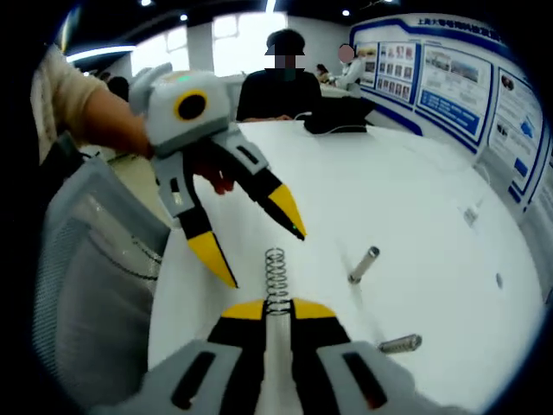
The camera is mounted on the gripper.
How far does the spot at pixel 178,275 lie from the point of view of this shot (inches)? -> about 7.4 in
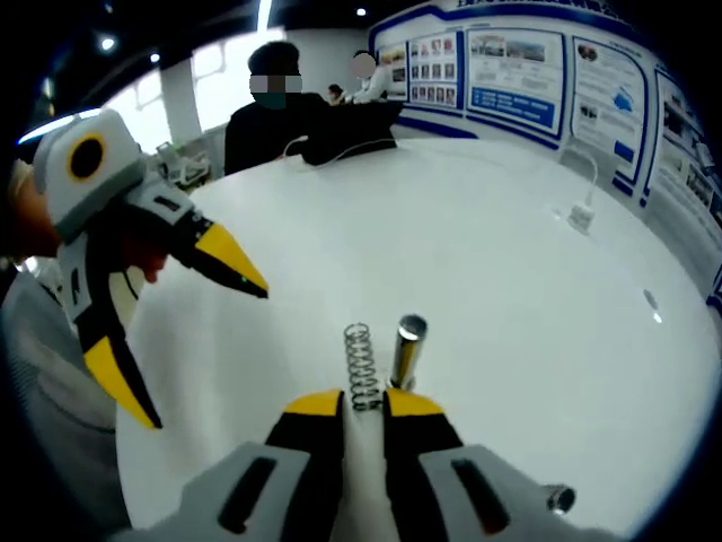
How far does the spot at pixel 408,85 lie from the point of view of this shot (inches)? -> about 102.3 in
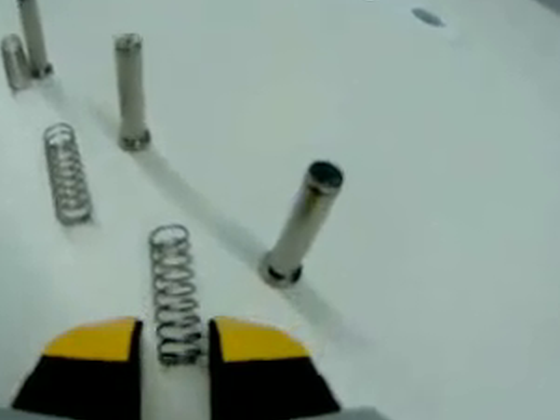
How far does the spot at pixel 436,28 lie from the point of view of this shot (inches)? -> about 14.0 in
